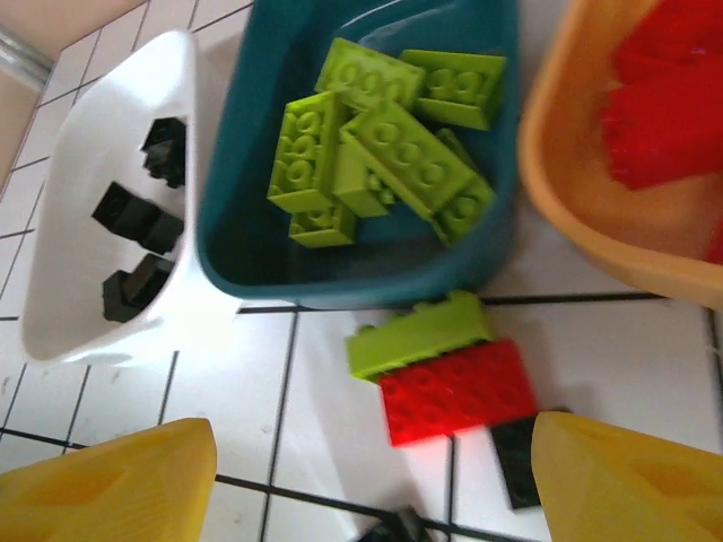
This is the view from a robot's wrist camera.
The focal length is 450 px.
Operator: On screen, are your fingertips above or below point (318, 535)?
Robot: above
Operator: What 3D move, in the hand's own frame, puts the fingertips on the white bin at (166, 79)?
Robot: 166 mm to the left, then 54 mm up, then 335 mm forward
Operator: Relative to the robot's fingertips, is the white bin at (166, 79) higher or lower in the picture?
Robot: higher
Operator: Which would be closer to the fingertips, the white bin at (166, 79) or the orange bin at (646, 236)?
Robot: the orange bin
